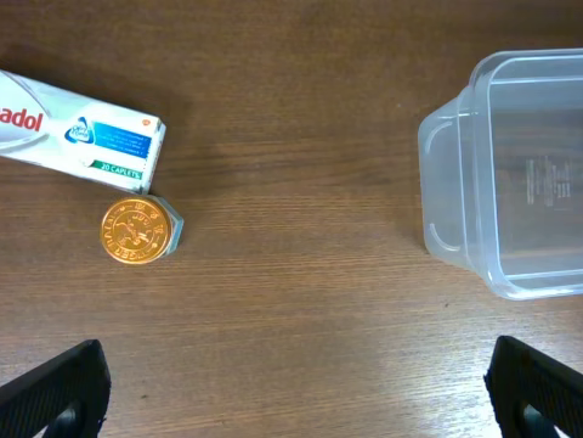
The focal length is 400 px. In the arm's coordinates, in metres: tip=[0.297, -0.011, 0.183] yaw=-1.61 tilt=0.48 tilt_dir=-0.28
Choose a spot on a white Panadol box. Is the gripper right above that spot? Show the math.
White Panadol box: at (18, 119)
Spot straight below the gripper: (267, 268)
Error right in the picture ~ -0.155 m
Error up in the picture ~ 0.094 m
Picture right, in the arm's axes = (cos(yaw), sin(yaw)) = (cos(-1.61), sin(-1.61)) = (-0.039, -0.999)
Picture up, in the arm's axes = (-sin(yaw), cos(yaw)) = (0.999, -0.039)
Move = error right * picture right + error up * picture up = -0.155 * (-0.039, -0.999) + 0.094 * (0.999, -0.039) = (0.100, 0.151) m
Target = tip + move = (0.297, -0.011) + (0.100, 0.151) = (0.397, 0.140) m
Distance to move = sqrt(0.100**2 + 0.151**2) = 0.181 m
Lined up (within 0.02 m)? 0.181 >= 0.02, so no
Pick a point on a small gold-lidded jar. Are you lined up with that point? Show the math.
Small gold-lidded jar: at (140, 230)
Spot straight below the gripper: (267, 268)
Error right in the picture ~ -0.075 m
Error up in the picture ~ 0.028 m
Picture right, in the arm's axes = (cos(yaw), sin(yaw)) = (cos(-1.61), sin(-1.61)) = (-0.039, -0.999)
Picture up, in the arm's axes = (-sin(yaw), cos(yaw)) = (0.999, -0.039)
Move = error right * picture right + error up * picture up = -0.075 * (-0.039, -0.999) + 0.028 * (0.999, -0.039) = (0.031, 0.074) m
Target = tip + move = (0.297, -0.011) + (0.031, 0.074) = (0.328, 0.063) m
Distance to move = sqrt(0.031**2 + 0.074**2) = 0.080 m
Lined up (within 0.02 m)? 0.080 >= 0.02, so no
